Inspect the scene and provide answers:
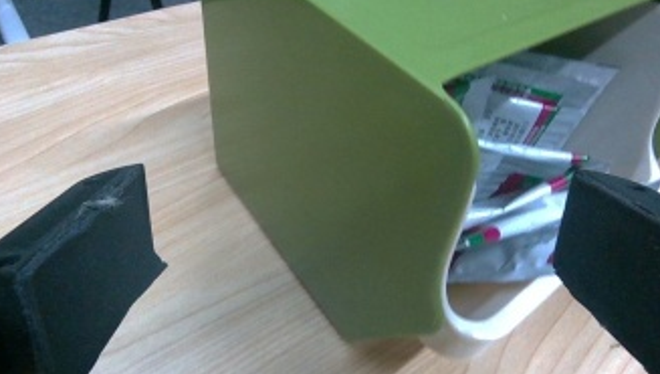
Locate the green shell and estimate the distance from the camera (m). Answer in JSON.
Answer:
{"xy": [340, 150], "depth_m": 0.130}

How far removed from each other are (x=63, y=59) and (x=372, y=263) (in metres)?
0.274

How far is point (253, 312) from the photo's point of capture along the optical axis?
0.190 m

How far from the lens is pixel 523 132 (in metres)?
0.190

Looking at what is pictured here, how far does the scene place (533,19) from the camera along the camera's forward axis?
123 millimetres

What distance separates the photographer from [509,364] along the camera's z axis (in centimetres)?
19.0

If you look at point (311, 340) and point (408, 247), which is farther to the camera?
point (311, 340)

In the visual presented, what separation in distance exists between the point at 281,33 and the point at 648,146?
0.517ft

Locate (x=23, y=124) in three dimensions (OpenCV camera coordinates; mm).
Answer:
(-181, -37, 248)

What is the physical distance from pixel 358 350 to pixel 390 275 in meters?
0.067

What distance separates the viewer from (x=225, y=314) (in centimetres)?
18.8

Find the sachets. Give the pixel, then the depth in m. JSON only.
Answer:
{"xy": [517, 162], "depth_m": 0.169}

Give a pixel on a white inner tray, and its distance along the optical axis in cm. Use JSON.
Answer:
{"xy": [501, 318], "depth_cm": 13.3}

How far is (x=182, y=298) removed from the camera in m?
0.190

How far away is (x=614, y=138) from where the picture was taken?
19.1cm

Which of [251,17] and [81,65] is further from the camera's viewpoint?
[81,65]

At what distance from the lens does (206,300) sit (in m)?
0.191

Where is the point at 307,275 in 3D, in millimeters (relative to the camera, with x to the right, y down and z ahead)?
(-10, 38, 191)

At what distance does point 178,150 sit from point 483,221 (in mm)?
176

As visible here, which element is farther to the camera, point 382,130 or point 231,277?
point 231,277
